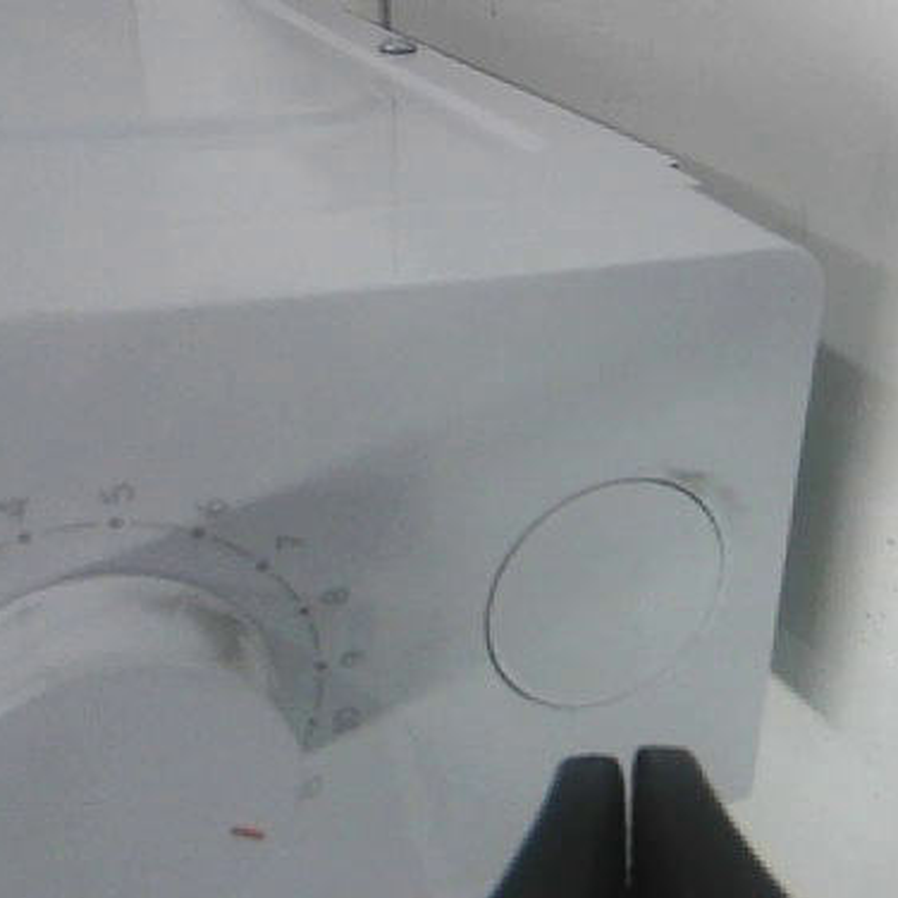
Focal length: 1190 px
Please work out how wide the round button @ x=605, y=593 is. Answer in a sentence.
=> It's about 3.5 cm across.
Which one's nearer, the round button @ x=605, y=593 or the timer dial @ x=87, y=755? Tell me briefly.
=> Should be the timer dial.
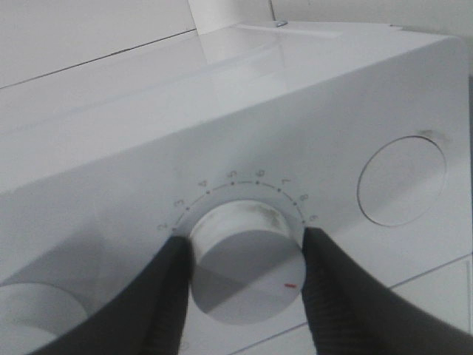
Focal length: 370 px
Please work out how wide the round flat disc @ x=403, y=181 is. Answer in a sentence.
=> It's about 3.5 cm across.
